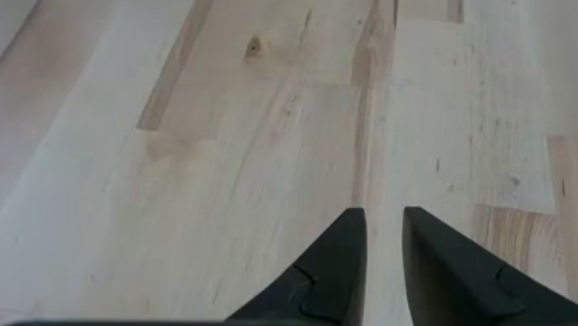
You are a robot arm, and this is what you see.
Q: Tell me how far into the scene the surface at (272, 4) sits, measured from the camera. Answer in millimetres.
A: 294
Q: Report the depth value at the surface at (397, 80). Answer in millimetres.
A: 256
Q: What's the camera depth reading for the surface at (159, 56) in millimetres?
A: 276
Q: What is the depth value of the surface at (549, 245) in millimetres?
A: 200
